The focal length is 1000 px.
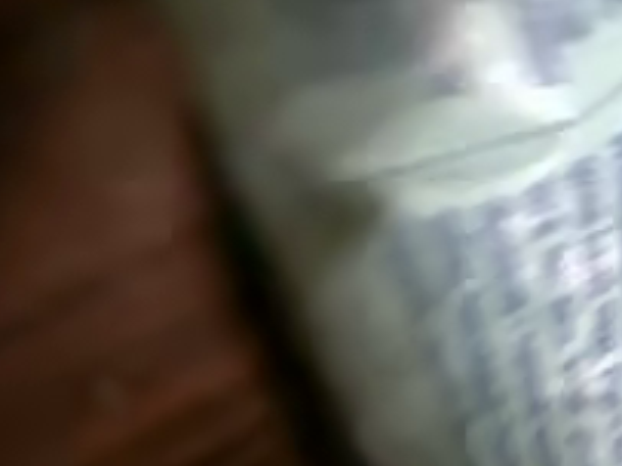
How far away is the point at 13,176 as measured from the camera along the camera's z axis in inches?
2.53

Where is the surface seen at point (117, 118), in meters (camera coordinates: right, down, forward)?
(-0.012, -0.007, 0.065)

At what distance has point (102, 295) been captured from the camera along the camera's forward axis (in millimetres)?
71

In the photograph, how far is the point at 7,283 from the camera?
67 millimetres

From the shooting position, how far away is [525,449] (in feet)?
0.231

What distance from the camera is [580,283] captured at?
67 millimetres

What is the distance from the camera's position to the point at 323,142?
6.1cm

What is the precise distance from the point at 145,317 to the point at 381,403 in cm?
1.8

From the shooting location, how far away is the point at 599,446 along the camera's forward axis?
72mm

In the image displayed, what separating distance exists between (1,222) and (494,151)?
31 mm

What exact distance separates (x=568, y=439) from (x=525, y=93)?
0.087 ft

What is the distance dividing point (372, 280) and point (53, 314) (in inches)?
0.85

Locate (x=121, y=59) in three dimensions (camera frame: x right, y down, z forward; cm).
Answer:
(-1.1, -1.1, 6.4)

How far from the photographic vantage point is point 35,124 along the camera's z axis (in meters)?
0.064

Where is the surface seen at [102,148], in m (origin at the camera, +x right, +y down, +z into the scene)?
(-0.013, -0.005, 0.066)

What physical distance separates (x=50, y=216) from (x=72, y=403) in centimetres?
1.5

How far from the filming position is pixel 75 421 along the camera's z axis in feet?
0.243
